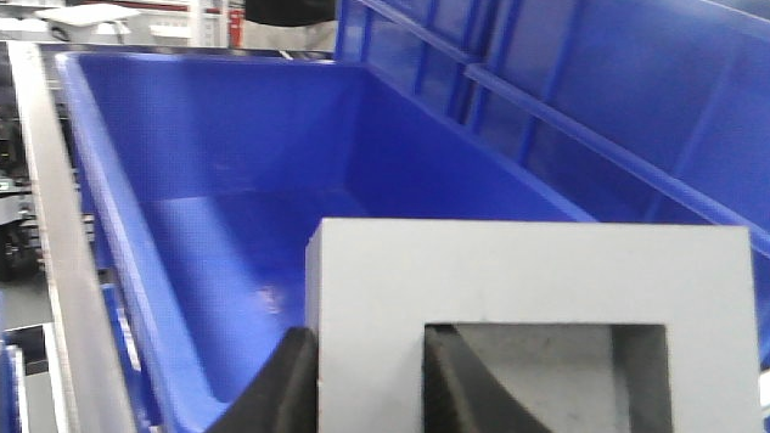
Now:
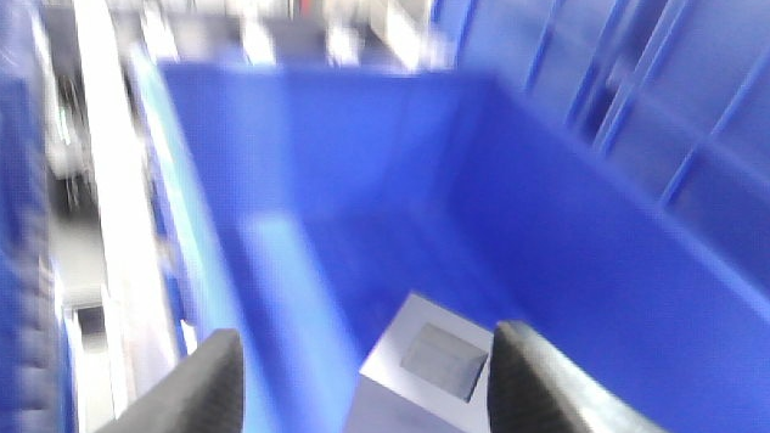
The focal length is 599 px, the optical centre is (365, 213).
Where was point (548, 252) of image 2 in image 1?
[417, 199]
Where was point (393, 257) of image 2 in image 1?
[295, 221]
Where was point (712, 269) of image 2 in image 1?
[518, 177]
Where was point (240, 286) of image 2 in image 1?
[158, 243]
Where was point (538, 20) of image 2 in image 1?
[415, 34]
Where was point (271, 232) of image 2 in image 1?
[188, 205]
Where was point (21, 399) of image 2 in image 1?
out of view
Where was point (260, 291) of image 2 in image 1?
[177, 246]
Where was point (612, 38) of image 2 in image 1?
[469, 40]
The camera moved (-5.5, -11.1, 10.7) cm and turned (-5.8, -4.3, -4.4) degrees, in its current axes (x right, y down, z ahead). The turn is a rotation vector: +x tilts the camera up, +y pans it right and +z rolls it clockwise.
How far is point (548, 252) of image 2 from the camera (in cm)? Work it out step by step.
In image 1: (417, 199)
Lens distortion: small
Corrected for the turn = (417, 199) rotated by (5.8, 4.3, 4.4) degrees = (467, 143)
Disparity in y = 143 - 252 = -109 px
Pixels from centre = 143 - 213 = -70 px
Depth = (focal length × move down - pixels from centre × move ahead) / disparity = (599 × (-11.1) - (-70) × 10.7) / (-109) = (-6648.9 - (-749)) / (-109) = -5899.9 / (-109) = 54.1 cm
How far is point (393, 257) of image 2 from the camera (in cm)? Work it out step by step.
In image 1: (295, 221)
Lens distortion: small
Corrected for the turn = (295, 221) rotated by (5.8, 4.3, 4.4) degrees = (342, 157)
Disparity in y = 157 - 257 = -100 px
Pixels from centre = 157 - 213 = -56 px
Depth = (focal length × move down - pixels from centre × move ahead) / disparity = (599 × (-11.1) - (-56) × 10.7) / (-100) = (-6648.9 - (-599.2)) / (-100) = -6049.7 / (-100) = 60.5 cm
